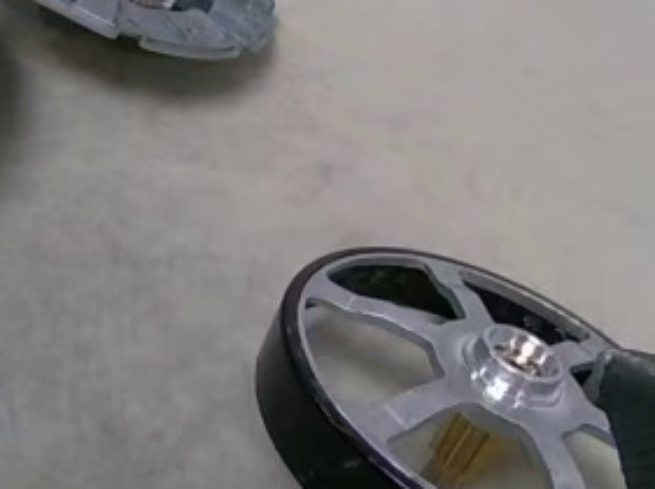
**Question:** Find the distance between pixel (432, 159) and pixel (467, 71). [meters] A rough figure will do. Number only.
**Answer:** 0.04

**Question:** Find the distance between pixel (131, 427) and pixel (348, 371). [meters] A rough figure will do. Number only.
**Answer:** 0.04

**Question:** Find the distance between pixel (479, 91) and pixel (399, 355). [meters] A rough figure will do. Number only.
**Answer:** 0.10

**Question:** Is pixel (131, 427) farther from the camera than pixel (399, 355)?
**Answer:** no

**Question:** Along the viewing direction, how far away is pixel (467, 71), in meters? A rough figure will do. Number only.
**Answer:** 0.27

